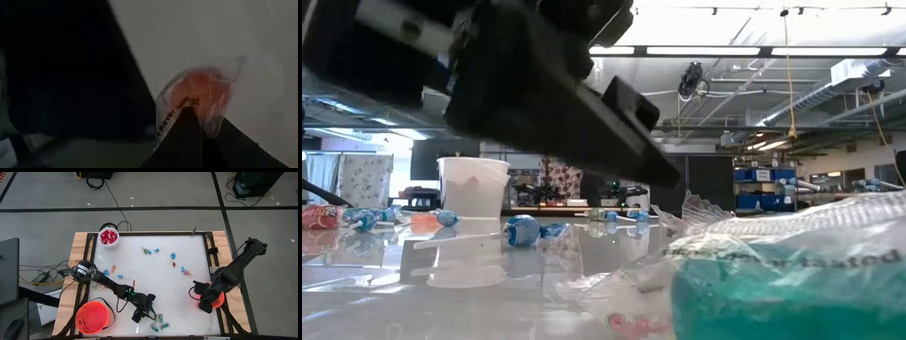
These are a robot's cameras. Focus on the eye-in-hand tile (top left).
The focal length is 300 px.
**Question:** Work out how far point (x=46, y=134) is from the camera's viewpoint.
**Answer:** 75.3cm

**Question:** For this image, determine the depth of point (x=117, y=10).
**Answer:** 32.7cm

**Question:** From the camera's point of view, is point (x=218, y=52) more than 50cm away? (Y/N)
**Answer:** N

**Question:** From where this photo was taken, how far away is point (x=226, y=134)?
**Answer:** 8.2cm

